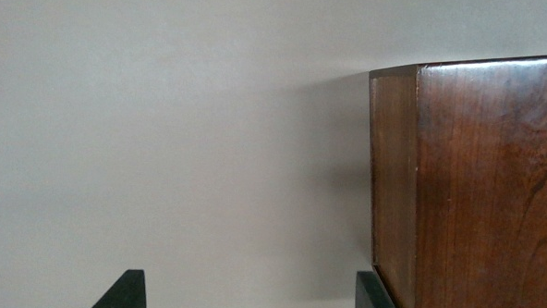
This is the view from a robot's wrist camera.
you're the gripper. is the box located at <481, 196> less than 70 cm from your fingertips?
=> yes
